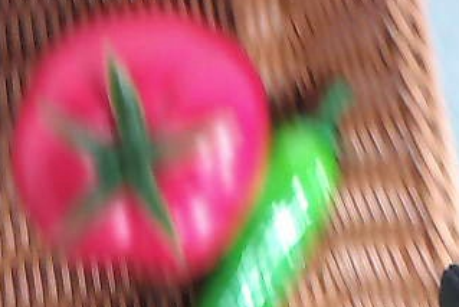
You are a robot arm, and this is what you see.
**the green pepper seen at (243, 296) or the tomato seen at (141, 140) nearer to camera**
tomato

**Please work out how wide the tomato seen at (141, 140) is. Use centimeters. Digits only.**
8

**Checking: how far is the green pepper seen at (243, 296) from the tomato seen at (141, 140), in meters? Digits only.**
0.08

